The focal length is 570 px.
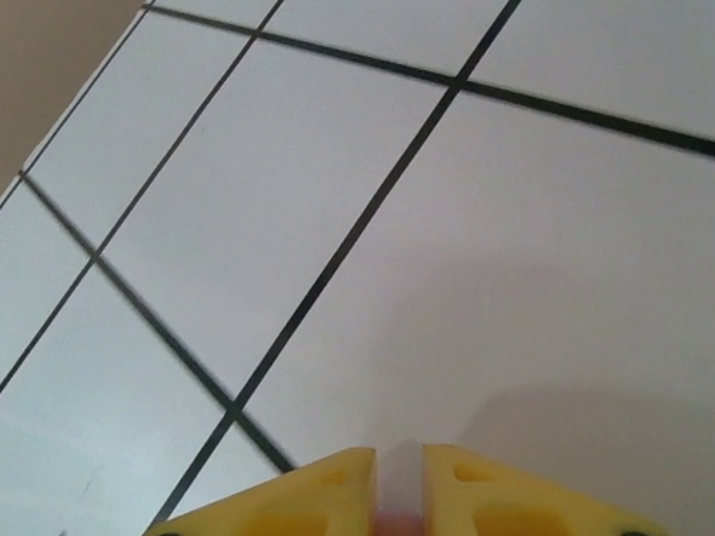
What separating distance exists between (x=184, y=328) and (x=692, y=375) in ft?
0.42

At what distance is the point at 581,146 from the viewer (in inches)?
4.61

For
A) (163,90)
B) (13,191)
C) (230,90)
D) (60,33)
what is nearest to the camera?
(230,90)

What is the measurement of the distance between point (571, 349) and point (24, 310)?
0.20 metres

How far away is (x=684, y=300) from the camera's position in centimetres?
9.4

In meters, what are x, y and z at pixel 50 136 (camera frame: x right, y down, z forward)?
(-0.146, -0.063, 0.276)

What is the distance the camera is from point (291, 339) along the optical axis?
0.455ft

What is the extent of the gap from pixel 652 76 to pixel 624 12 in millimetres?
21

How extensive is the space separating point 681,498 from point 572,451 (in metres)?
0.02

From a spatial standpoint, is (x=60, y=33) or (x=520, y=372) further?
(x=60, y=33)

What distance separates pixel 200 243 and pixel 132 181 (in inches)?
2.28

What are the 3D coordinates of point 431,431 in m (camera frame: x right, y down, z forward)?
(0.015, 0.032, 0.109)

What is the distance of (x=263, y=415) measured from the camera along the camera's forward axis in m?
0.13

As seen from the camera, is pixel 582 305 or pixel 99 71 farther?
pixel 99 71

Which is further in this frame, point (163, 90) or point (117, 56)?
point (117, 56)

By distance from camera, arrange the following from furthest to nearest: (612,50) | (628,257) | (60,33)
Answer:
1. (60,33)
2. (612,50)
3. (628,257)

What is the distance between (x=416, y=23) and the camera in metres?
0.16

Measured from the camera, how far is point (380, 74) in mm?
163

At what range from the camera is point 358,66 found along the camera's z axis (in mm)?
169

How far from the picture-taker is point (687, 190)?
101 mm

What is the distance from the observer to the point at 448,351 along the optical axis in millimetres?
114

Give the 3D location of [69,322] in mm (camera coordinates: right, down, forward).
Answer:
(-98, 19, 197)

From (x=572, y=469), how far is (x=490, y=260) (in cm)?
4.4
